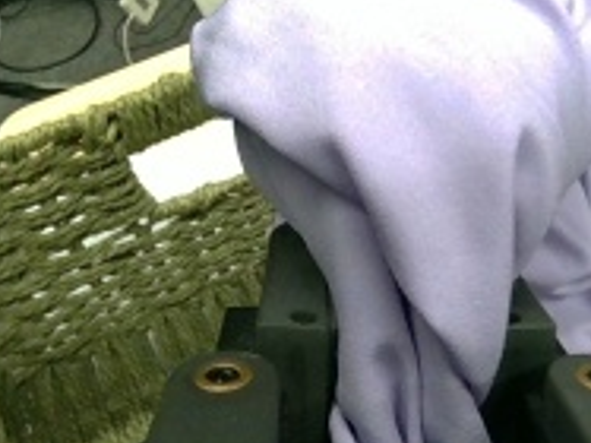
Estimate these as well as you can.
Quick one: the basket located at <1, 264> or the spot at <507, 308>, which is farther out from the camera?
The basket located at <1, 264> is more distant.
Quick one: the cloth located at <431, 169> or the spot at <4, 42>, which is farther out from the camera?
The spot at <4, 42> is more distant.
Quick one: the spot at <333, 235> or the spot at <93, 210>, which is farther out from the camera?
The spot at <93, 210> is more distant.
